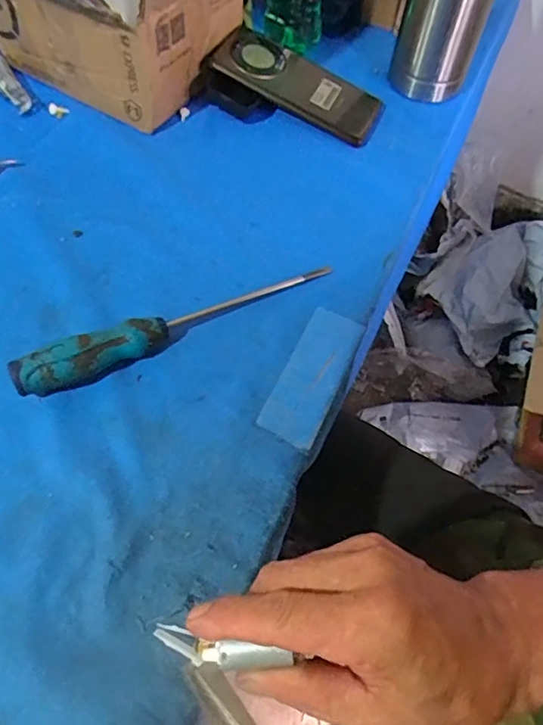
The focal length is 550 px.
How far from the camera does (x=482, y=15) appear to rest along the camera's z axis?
0.533m

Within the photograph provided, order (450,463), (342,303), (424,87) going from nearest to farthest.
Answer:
(342,303) < (424,87) < (450,463)

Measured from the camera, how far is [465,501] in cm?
49.3

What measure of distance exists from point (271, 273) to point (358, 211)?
0.105 meters

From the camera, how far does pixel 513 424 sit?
1.053 m

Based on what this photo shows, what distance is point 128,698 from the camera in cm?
29.6

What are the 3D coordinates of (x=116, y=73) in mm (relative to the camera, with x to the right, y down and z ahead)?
(-137, -255, 489)

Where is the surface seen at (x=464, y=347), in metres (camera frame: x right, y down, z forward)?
(0.369, -0.028, 1.054)

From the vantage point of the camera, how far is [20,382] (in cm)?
36.0

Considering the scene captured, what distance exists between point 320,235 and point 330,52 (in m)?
0.264

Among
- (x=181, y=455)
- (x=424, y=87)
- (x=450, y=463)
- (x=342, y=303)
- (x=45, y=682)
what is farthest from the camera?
(x=450, y=463)

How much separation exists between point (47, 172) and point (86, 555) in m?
0.335

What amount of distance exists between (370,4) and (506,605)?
67.0cm

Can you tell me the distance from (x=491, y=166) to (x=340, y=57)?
484 millimetres

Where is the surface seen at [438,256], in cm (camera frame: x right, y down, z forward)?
(30.0, -19.1, 99.3)

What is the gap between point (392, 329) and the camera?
1.018m

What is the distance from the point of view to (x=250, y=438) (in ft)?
1.237

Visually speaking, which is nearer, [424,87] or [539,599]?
[539,599]

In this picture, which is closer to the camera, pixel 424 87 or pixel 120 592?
pixel 120 592

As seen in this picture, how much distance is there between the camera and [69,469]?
14.06 inches

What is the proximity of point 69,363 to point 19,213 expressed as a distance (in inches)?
6.94

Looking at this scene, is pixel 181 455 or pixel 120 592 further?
pixel 181 455

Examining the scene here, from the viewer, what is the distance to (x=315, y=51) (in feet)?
1.976
